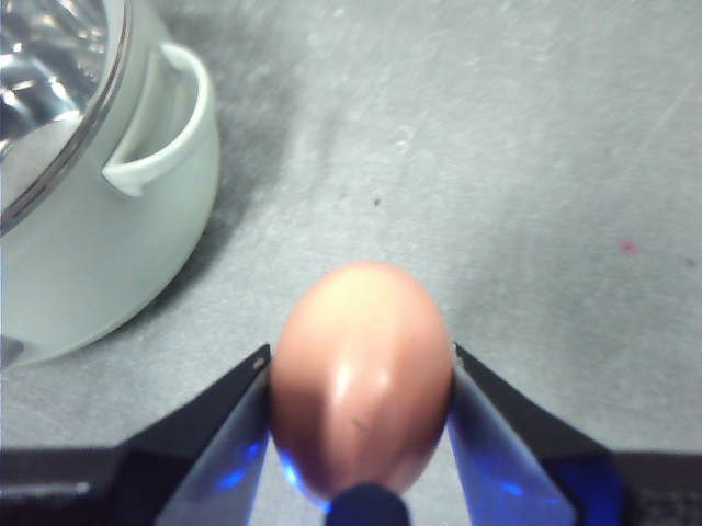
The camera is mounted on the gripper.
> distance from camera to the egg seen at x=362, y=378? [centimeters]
10.1 centimeters
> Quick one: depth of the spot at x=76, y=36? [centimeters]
31.7 centimeters
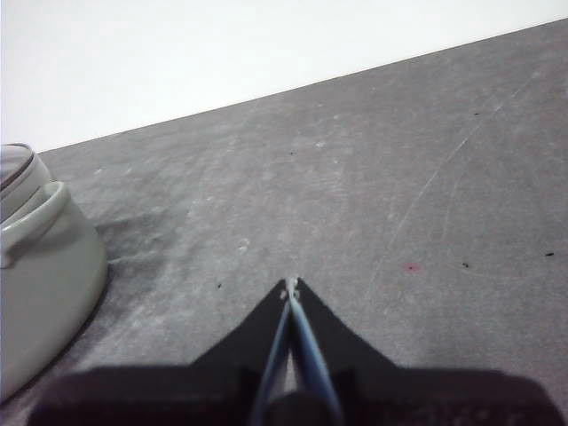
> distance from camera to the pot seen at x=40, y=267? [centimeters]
28.9 centimeters
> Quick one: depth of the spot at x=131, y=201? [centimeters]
54.2 centimeters
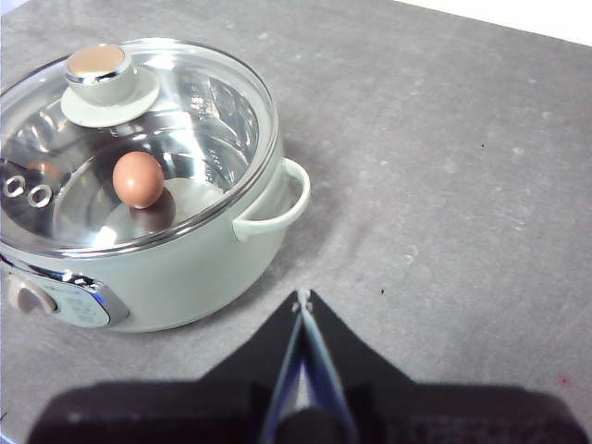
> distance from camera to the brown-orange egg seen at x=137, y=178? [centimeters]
35.9 centimeters
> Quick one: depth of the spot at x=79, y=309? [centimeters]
29.6 centimeters
